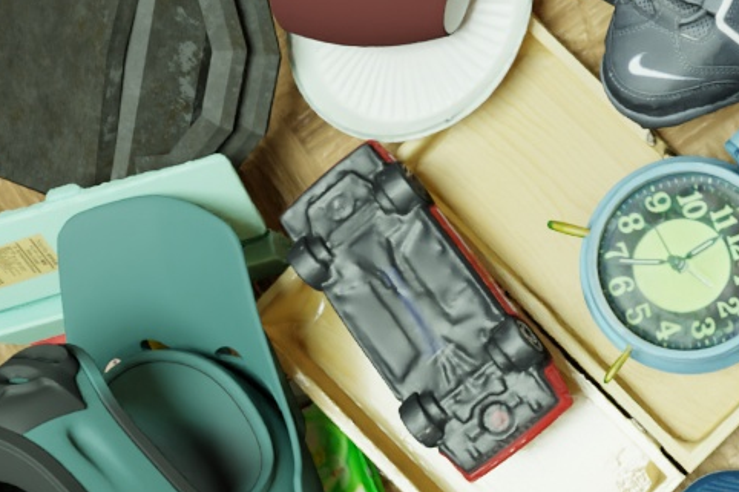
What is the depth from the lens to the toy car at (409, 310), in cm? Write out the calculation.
Edge pixels: (315, 180), (526, 445)
Physical size across the view ≈ 18.3 cm
Size in the image = √((526 − 315)² + (445 − 180)²) = 339 px
Focal length ≈ 1410 px
Depth = focal length × physical size ÷ size in the image = 1410 × 18.3 ÷ 339 = 76.1 cm
